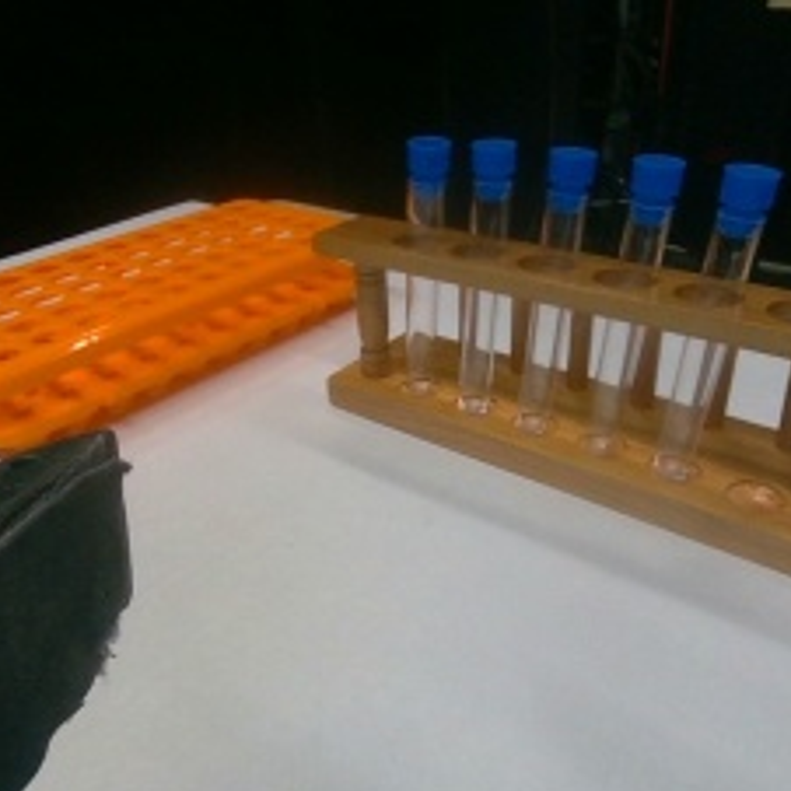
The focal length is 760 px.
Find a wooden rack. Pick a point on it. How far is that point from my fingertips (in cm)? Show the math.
Where the fingertips would meet: pixel (478, 462), depth ≈ 11.2 cm
Wooden rack: pixel (778, 502), depth ≈ 27.0 cm
Ahead = object depth - fingertip depth = 27.0 - 11.2 = 15.8 cm
Right of the fingertips ≈ 11.9 cm
Down from the fingertips ≈ 2.3 cm
Total distance = √(ahead² + right² + down²) = √(15.8² + 11.9² + 2.3²) = 19.9 cm
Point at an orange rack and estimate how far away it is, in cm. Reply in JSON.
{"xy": [47, 344], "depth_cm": 33.2}
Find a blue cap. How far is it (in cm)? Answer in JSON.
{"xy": [747, 190], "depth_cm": 22.9}
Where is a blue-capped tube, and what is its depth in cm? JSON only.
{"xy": [572, 162], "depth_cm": 25.9}
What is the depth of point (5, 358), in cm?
32.9
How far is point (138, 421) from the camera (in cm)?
36.7
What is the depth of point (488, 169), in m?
0.280
